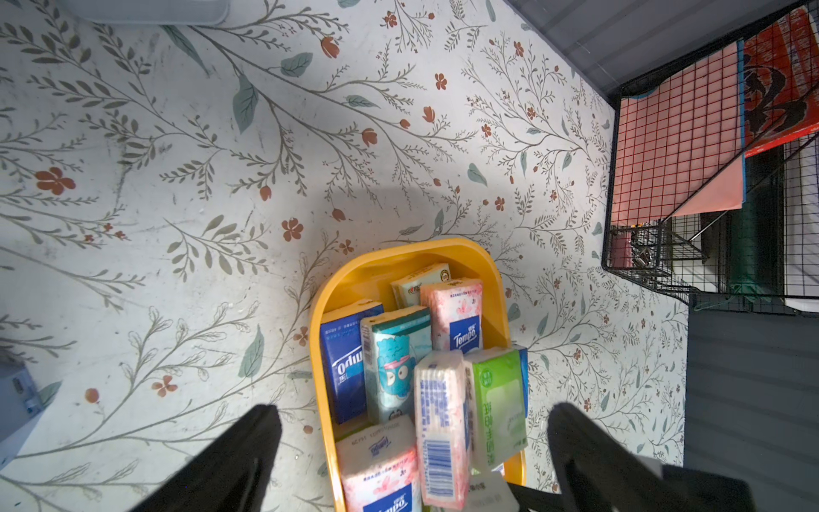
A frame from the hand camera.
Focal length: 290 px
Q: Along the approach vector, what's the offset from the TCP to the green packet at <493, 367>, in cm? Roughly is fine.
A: 9
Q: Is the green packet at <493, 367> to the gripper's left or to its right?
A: right
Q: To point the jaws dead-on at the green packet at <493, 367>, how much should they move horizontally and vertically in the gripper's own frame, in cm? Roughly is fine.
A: right 6 / down 7
